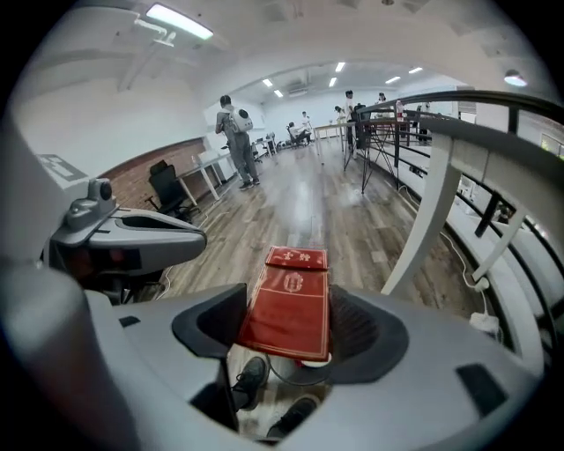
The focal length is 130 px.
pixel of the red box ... [290, 303]
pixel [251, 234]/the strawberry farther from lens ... not in this picture
